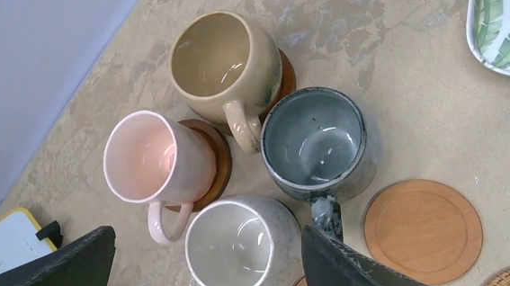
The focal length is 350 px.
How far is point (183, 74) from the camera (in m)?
0.330
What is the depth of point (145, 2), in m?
0.487
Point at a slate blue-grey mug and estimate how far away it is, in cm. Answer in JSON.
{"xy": [318, 140], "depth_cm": 33.6}
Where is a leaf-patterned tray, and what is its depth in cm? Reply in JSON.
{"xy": [488, 1], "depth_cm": 30.0}
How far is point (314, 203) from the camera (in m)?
0.267
